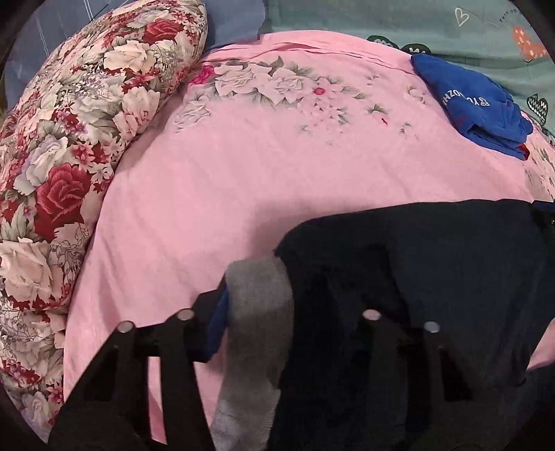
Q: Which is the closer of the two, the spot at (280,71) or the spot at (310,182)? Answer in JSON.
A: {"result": "spot at (310,182)"}
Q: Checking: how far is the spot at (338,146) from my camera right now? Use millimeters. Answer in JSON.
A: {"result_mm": 178}
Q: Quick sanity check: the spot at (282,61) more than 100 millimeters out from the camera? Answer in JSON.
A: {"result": true}
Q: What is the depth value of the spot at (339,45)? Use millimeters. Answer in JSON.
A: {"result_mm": 276}
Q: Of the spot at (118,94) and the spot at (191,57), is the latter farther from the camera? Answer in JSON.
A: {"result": true}
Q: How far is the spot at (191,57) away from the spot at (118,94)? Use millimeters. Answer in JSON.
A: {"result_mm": 173}
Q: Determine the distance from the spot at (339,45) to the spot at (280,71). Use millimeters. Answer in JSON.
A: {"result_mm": 144}
